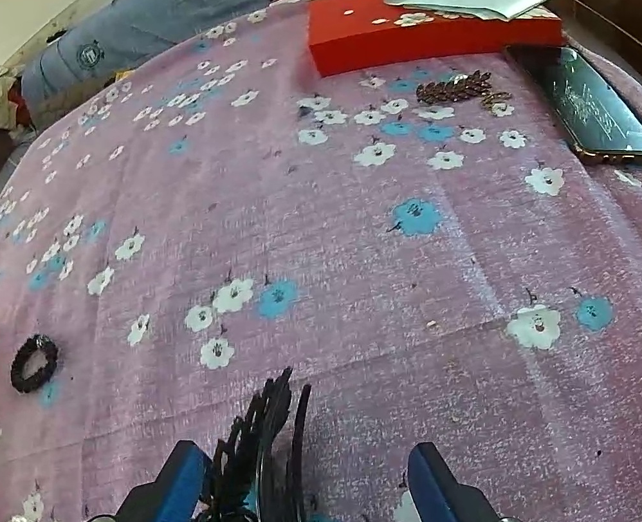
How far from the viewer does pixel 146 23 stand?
1.297 meters

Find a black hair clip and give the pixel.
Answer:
(270, 512)

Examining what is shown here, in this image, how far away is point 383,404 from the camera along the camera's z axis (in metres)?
0.161

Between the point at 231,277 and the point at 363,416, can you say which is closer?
the point at 363,416

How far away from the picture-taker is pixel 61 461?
0.625 feet

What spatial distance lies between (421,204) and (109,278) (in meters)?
0.227

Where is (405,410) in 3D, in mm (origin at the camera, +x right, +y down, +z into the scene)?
(37, 62, 157)

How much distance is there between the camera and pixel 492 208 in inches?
8.06

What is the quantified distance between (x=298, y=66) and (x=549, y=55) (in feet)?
0.786

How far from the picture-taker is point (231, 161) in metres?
0.300

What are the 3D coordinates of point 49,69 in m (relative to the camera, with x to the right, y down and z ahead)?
(-1.250, -1.007, 1.410)

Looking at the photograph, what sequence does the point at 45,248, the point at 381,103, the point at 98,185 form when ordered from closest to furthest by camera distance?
1. the point at 381,103
2. the point at 45,248
3. the point at 98,185

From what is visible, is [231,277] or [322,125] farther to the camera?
[322,125]

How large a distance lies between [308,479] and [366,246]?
0.122 metres

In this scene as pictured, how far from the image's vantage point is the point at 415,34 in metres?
0.300

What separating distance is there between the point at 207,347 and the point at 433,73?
0.277 meters

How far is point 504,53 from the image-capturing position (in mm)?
293

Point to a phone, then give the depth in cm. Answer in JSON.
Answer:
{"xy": [592, 107], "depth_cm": 22.5}

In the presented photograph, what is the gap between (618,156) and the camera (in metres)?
0.197

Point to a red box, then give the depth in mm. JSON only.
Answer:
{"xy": [434, 33], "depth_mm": 297}
